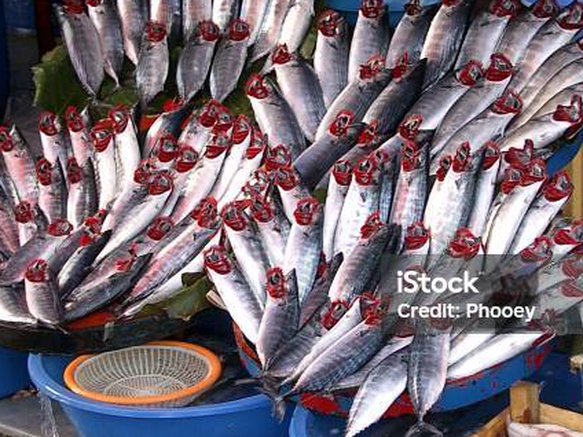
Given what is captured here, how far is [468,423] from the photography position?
10.5 ft

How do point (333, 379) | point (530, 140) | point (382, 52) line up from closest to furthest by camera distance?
point (333, 379) → point (530, 140) → point (382, 52)

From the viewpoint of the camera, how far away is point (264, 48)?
4693 millimetres

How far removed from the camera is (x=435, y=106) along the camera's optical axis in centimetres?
386

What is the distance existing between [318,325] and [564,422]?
68 cm

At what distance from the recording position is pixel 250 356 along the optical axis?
3201 millimetres

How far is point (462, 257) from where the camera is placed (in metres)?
3.15

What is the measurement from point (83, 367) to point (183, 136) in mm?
943

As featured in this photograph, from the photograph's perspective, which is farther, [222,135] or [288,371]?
[222,135]

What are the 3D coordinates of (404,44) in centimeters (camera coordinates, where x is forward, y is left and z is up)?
(431, -41, 63)

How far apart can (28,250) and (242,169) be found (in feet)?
2.37

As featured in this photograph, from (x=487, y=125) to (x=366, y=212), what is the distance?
0.56 metres

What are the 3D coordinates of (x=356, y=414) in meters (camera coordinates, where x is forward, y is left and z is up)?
(2.93, -0.16, -0.48)

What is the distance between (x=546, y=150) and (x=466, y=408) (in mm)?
895

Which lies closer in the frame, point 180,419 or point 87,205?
point 180,419

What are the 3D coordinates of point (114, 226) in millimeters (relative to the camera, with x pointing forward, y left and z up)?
(3778, 560, -24)

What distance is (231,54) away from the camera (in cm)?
460

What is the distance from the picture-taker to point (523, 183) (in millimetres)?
3236

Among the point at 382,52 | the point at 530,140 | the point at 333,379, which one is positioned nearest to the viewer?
the point at 333,379

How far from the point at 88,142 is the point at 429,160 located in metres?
1.31

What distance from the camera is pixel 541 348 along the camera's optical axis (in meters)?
3.16

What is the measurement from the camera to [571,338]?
342 centimetres

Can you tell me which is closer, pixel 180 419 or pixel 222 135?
pixel 180 419
